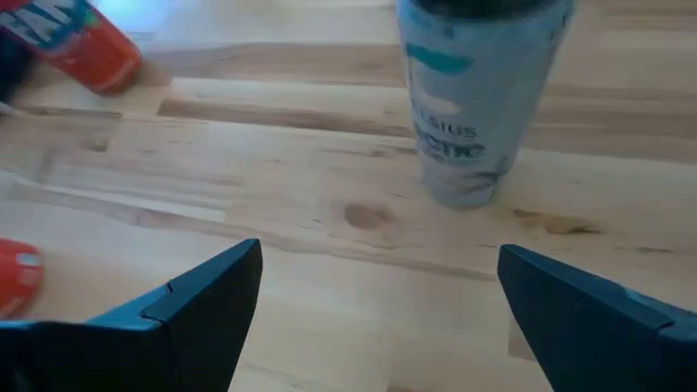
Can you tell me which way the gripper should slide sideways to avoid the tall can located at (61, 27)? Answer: right
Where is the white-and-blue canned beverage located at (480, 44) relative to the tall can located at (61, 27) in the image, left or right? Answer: right
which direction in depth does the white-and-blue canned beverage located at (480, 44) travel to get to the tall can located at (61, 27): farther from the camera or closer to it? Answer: farther
